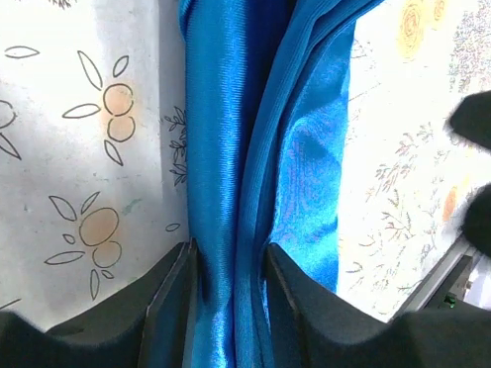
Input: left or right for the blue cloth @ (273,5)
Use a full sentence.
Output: With the gripper as reference, the blue cloth @ (273,5) sits to the right.
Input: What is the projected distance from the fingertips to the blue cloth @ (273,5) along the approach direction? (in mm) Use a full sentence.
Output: The forward offset of the blue cloth @ (273,5) from the gripper's fingertips along the tool axis is 43 mm.
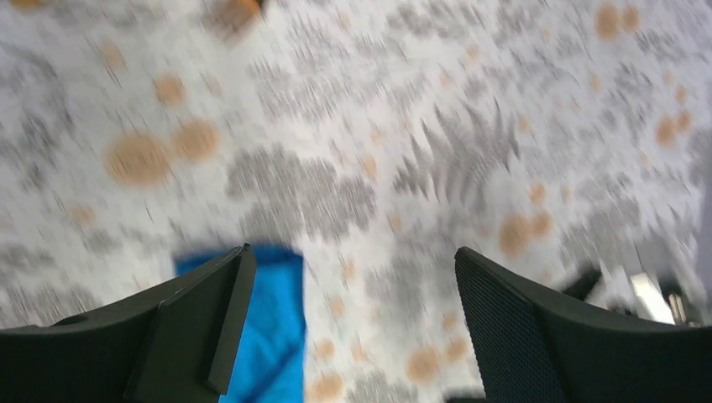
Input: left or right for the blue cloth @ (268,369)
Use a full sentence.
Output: With the gripper as reference, the blue cloth sits to the left.
